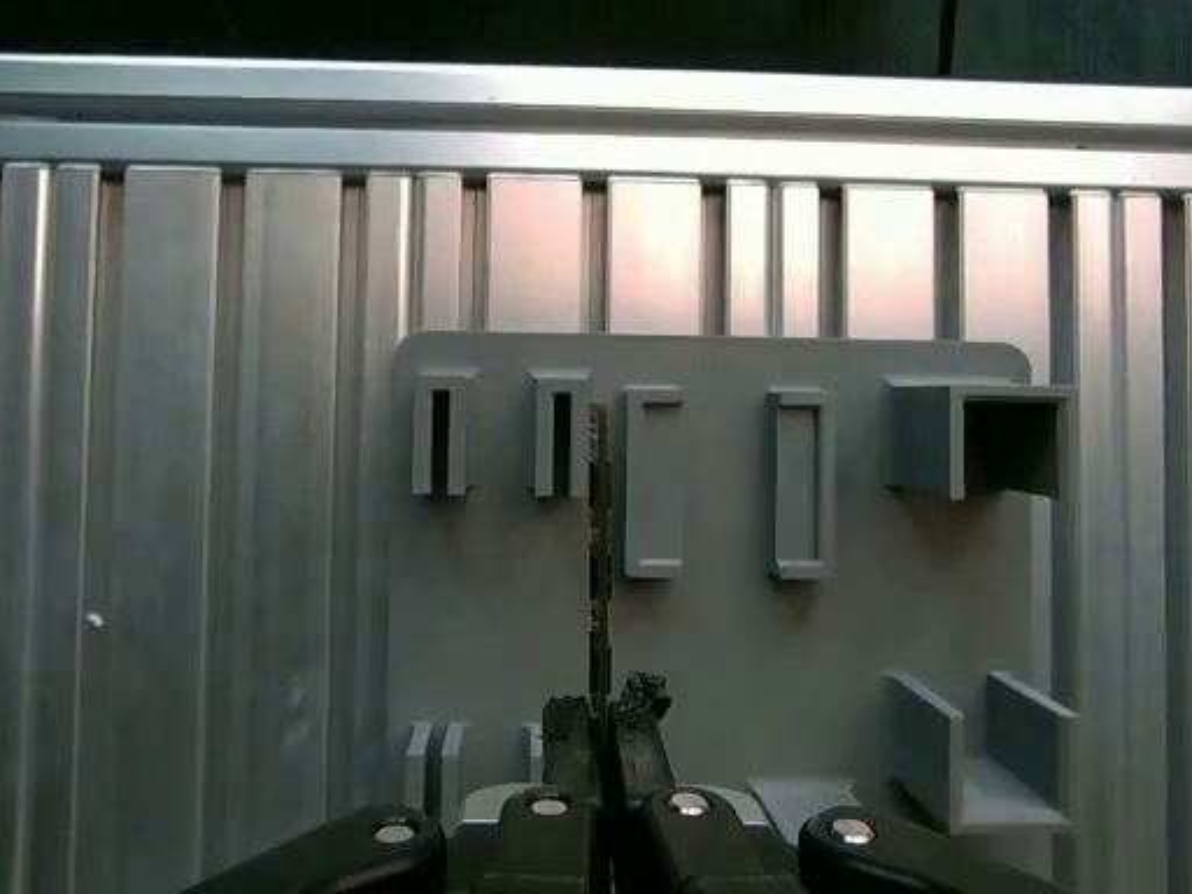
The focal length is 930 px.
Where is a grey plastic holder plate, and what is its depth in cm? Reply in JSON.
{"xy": [781, 580], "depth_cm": 29.6}
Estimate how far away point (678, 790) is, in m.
0.122
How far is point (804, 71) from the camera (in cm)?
114.2
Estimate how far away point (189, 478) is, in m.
0.297
